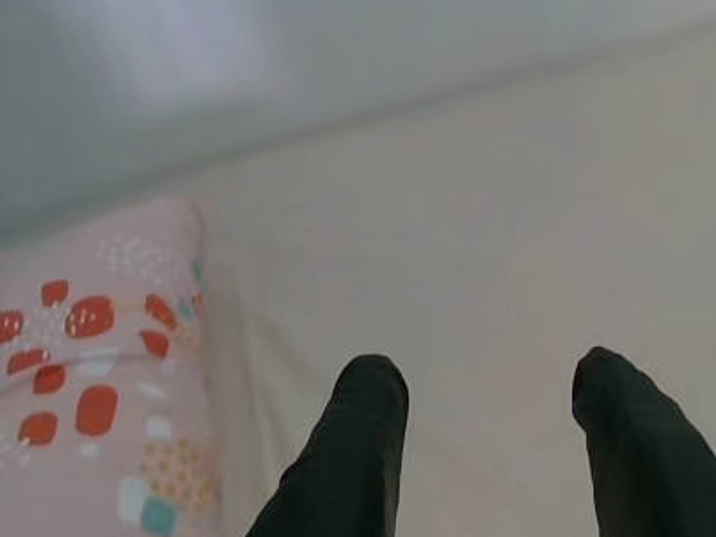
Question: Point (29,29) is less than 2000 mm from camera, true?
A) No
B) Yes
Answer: B

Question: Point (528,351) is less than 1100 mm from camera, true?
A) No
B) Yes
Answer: B

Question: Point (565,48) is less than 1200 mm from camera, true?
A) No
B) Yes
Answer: B

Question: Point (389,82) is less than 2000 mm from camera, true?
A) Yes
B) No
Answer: A

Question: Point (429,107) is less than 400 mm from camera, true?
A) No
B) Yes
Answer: A

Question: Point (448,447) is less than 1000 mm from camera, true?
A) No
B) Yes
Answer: B

